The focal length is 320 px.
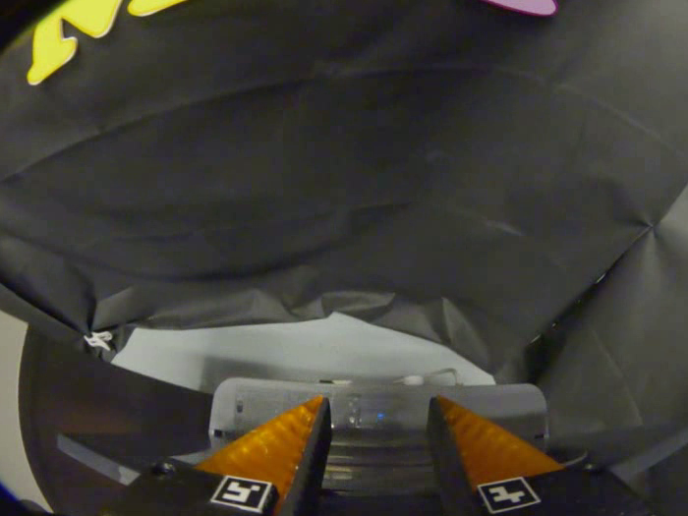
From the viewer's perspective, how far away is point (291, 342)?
1016 mm

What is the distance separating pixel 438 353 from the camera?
97.5cm

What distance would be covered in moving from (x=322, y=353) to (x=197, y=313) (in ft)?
1.493

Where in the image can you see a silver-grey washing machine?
[377, 418]

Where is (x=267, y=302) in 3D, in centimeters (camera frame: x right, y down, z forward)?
(-23.6, 15.1, 94.4)

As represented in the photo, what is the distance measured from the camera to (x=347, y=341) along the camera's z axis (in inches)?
39.96

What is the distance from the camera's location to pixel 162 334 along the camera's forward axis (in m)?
1.026

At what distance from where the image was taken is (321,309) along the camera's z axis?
971mm

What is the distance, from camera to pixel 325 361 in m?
0.977

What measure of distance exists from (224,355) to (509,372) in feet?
3.058

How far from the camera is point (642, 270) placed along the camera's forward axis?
0.337 m

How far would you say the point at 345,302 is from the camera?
0.911m

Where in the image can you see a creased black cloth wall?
(358,177)

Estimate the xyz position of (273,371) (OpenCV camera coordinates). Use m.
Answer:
(-0.241, 0.417, 0.960)
